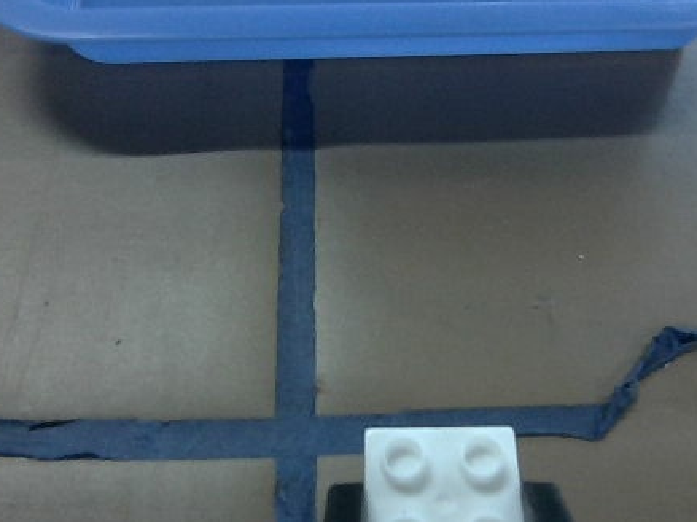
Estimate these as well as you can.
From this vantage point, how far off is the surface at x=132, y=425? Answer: 18.4cm
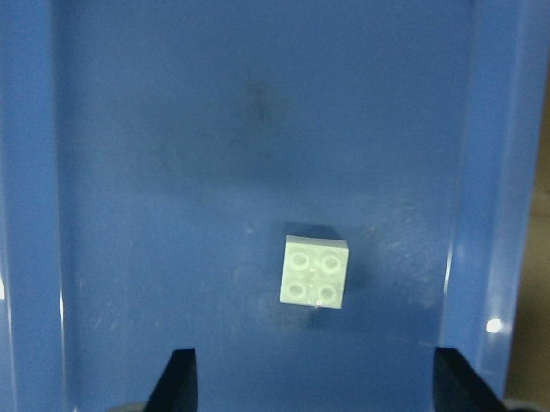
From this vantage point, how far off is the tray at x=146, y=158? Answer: 27.2cm
